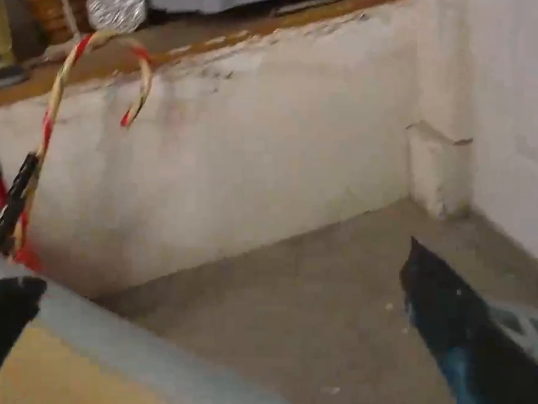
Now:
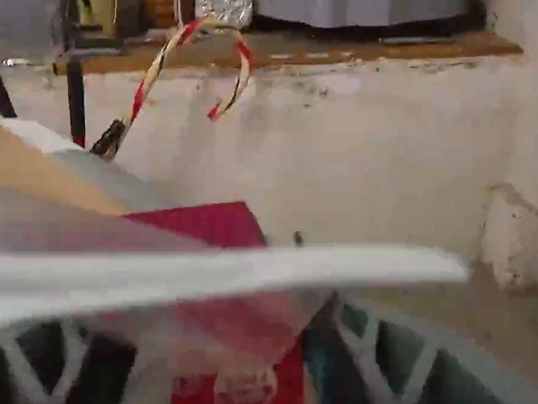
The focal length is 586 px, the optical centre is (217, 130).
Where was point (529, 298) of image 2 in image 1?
[463, 223]
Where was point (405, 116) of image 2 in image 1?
[311, 80]
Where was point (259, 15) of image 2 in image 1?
[153, 9]
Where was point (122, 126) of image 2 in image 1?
[36, 157]
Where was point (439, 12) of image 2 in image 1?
out of view
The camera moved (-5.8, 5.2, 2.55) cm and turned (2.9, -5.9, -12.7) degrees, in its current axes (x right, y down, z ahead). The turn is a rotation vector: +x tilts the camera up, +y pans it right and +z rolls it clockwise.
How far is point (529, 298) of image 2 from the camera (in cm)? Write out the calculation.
Match in image 1: (463, 223)
Lens distortion: too large to triangulate
Estimated depth: about 140.5 cm
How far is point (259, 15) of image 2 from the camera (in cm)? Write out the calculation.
Match in image 1: (153, 9)
Lens distortion: small
Corrected for the turn = (153, 9) rotated by (-2.9, 5.9, 12.7) degrees = (238, 35)
Shift in x = 238 - 259 = -21 px
Pixels from centre = 238 - 217 = 21 px
Depth = (focal length * move right - pixels from centre * move ahead) / shift = (586 * (-5.8) - 21 * 2.55) / (-21) = (-3398.8 - 53.55) / (-21) = -3452.35 / (-21) = 164.4 cm
